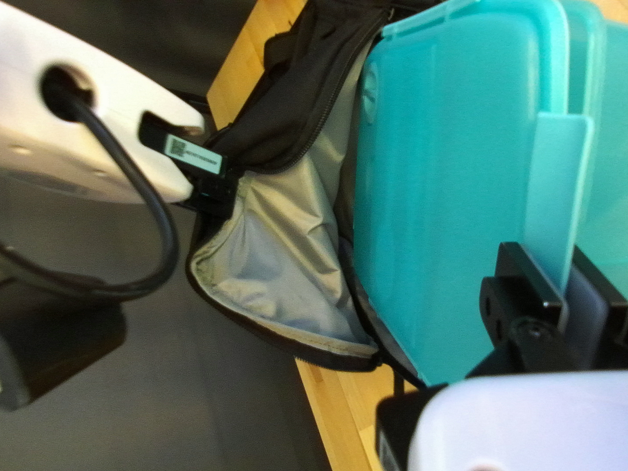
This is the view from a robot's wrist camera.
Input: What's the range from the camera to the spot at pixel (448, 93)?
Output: approx. 0.187 m
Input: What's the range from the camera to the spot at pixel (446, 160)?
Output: approx. 0.190 m
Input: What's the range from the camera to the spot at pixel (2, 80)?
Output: approx. 0.165 m
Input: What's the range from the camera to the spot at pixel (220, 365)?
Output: approx. 0.769 m
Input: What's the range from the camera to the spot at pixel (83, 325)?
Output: approx. 0.155 m
